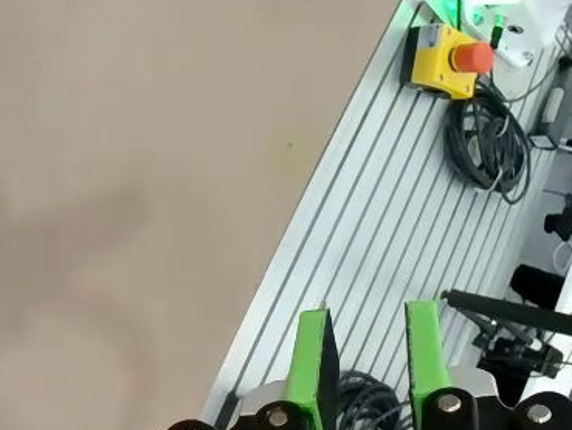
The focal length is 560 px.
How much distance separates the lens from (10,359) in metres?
0.313

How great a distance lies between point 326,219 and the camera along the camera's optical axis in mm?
619

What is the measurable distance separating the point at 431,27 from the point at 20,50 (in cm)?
47.6

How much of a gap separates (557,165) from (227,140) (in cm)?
71.8

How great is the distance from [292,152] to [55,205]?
177 mm

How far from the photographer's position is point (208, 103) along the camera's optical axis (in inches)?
14.58

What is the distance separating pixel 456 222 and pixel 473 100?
0.170 metres

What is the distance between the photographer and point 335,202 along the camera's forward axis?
62.4 centimetres

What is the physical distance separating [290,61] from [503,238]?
1.812ft

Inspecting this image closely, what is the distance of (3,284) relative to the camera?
0.307m

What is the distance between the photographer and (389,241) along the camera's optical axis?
2.235 feet

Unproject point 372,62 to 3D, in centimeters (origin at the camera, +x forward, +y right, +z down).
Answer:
(62.6, 9.8, -17.5)

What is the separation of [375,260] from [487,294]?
0.833 feet

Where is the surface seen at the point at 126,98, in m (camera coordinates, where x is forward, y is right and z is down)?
(0.337, -0.101, -0.071)

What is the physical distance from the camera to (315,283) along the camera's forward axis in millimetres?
622

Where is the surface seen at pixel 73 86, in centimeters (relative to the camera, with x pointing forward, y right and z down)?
(31.7, -12.9, -7.5)

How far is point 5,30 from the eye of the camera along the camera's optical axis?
0.938ft

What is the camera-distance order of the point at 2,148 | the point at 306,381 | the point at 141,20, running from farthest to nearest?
the point at 141,20, the point at 2,148, the point at 306,381

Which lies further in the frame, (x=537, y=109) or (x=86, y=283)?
(x=537, y=109)

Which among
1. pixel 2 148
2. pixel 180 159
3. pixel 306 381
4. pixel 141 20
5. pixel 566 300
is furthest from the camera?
pixel 566 300

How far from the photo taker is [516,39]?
706mm

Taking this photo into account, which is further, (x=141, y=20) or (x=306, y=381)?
(x=141, y=20)

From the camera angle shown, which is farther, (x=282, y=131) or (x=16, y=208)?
(x=282, y=131)
